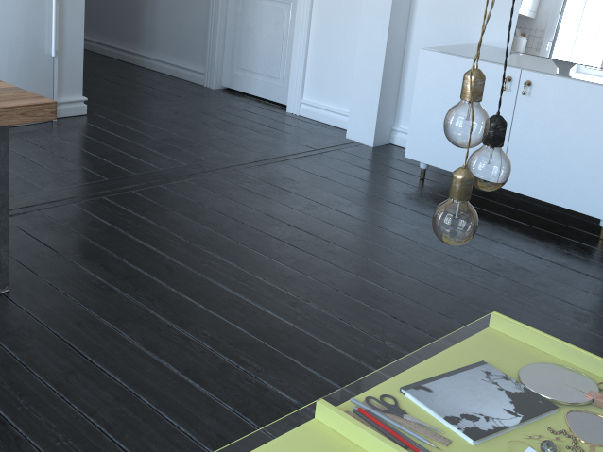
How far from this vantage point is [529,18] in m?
4.58

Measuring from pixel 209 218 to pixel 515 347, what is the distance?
5882mm

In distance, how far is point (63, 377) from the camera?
2.46 meters

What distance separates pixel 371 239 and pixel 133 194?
117cm

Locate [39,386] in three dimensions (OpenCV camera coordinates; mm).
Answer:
(-759, 464, 2403)

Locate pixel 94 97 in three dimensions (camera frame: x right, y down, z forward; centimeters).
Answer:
(-148, -91, 581)

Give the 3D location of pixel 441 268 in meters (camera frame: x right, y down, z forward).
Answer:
(0.58, 0.17, 3.55)

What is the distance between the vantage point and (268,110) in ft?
19.5

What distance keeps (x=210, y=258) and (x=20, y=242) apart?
77cm

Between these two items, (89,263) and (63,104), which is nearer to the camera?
(89,263)

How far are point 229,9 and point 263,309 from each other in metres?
3.83

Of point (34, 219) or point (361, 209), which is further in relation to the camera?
point (361, 209)

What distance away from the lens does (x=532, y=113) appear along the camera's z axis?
4.12 meters

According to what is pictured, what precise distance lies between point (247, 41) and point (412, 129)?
2.09 m

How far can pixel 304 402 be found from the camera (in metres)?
2.48

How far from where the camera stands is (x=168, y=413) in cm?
235

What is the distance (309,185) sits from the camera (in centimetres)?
442

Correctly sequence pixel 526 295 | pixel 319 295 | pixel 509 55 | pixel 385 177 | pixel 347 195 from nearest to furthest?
pixel 319 295 < pixel 526 295 < pixel 347 195 < pixel 385 177 < pixel 509 55

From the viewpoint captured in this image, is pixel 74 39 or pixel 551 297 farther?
pixel 74 39

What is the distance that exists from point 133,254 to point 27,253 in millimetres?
415

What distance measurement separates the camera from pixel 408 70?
5.22 m

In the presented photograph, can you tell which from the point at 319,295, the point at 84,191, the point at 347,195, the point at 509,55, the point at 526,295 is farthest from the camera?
the point at 509,55

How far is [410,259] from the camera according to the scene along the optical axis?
11.8ft
